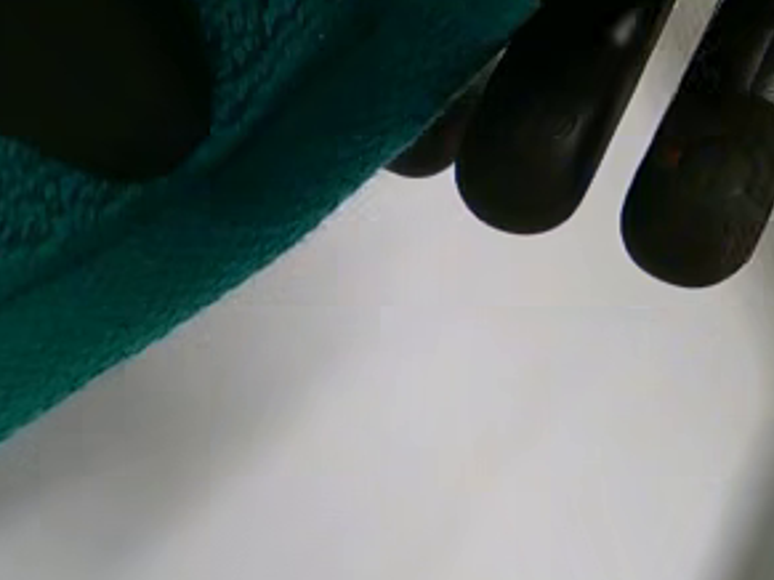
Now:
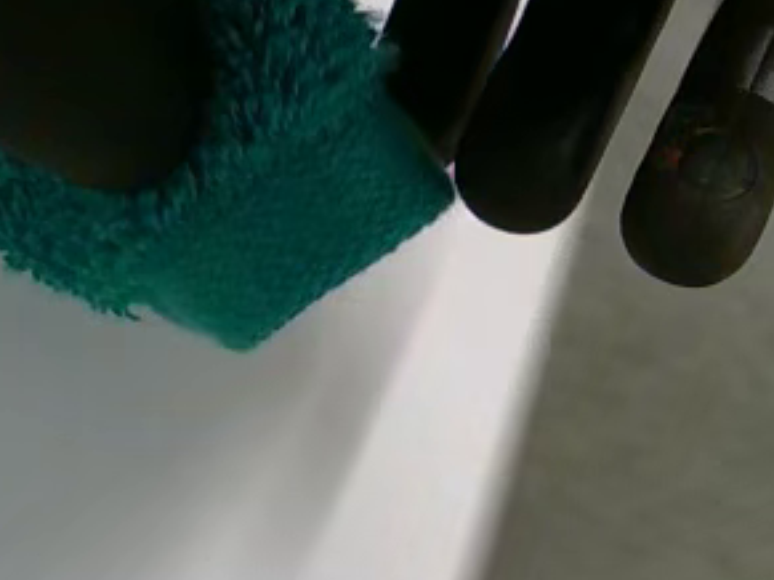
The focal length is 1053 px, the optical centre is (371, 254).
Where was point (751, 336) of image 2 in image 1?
out of view
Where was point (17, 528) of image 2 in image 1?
out of view
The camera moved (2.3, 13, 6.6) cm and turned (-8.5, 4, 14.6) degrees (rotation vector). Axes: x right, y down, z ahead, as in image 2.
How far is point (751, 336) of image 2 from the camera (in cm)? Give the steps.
Match in image 1: out of view, so can't triangulate
Estimated depth ≈ 77.0 cm
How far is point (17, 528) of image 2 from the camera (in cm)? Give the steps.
Match in image 1: out of view, so can't triangulate
Estimated depth ≈ 15.8 cm
